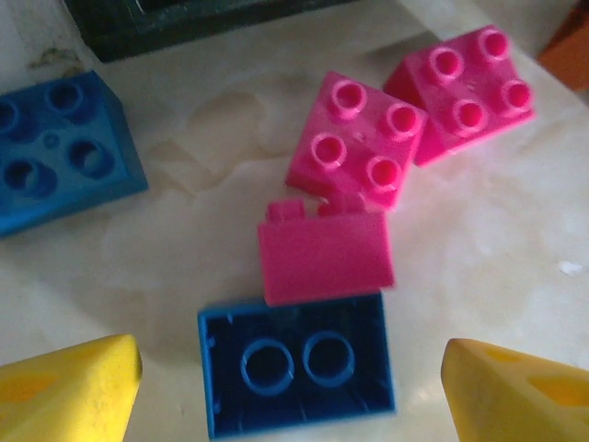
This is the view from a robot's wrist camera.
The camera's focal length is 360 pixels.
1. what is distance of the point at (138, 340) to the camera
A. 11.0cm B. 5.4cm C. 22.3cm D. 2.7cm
A. 11.0cm
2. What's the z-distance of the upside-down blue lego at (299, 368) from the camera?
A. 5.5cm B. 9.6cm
B. 9.6cm
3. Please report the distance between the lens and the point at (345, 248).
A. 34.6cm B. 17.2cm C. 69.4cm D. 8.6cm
D. 8.6cm
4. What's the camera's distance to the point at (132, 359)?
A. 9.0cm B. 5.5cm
A. 9.0cm
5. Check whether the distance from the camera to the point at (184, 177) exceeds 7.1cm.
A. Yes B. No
A. Yes
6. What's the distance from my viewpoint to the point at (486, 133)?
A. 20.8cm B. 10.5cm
B. 10.5cm
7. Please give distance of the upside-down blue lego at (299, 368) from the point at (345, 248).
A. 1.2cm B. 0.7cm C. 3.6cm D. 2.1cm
C. 3.6cm
